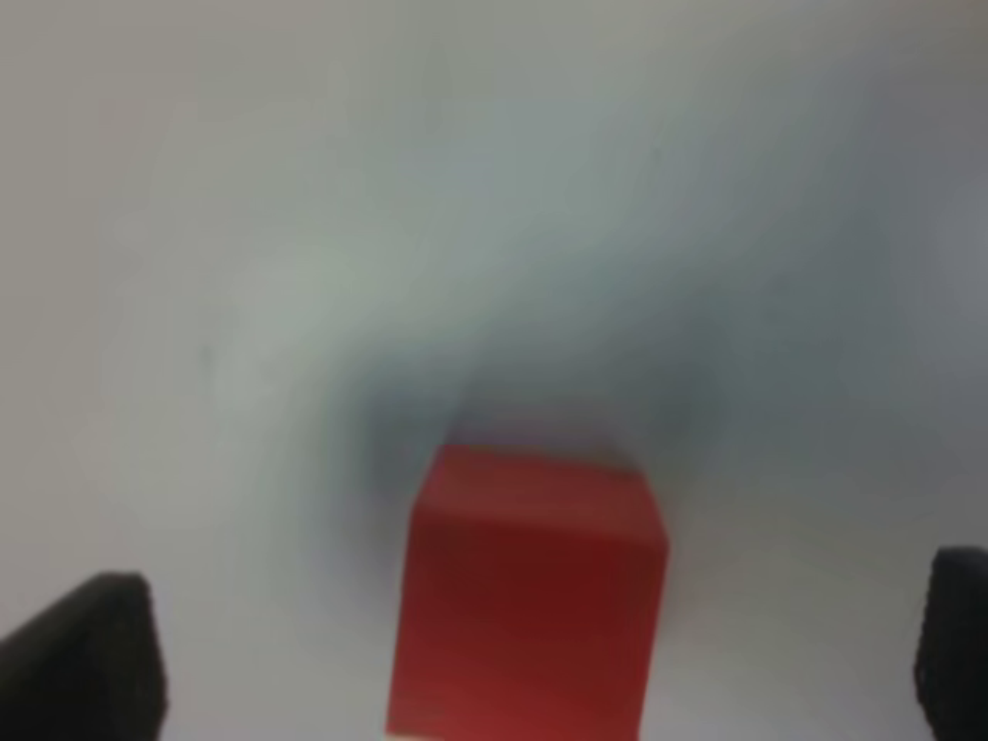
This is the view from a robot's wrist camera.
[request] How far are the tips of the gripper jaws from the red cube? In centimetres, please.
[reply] about 2.6 cm
